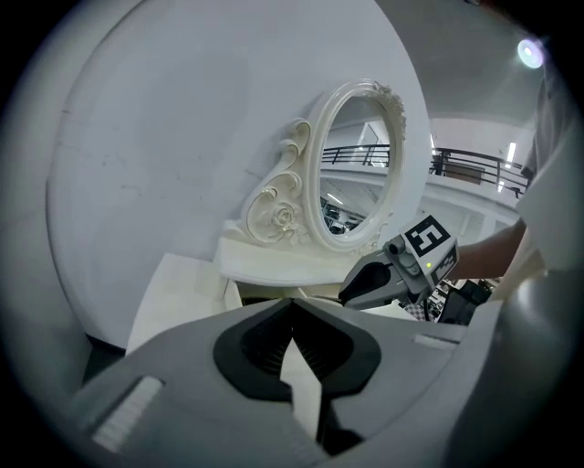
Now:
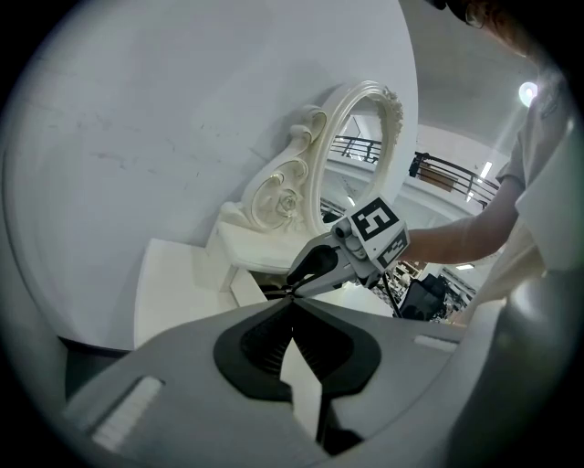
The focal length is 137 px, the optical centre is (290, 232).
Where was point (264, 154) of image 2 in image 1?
[258, 173]
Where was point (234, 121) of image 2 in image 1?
[226, 147]
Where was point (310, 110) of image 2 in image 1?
[293, 122]
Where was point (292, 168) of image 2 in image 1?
[284, 182]
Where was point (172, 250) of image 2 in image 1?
[181, 263]
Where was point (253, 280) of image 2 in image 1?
[237, 292]
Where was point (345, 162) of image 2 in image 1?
[366, 171]
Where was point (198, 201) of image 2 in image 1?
[203, 220]
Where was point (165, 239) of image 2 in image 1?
[177, 254]
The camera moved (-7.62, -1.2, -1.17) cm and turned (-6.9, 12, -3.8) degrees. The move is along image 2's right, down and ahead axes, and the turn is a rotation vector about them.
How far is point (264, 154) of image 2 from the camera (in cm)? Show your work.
In image 1: (258, 173)
Lens distortion: too large to triangulate
Depth ≈ 30.6 cm
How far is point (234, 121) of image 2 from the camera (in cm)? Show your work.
In image 1: (226, 147)
Lens distortion: too large to triangulate
Depth ≈ 23.3 cm
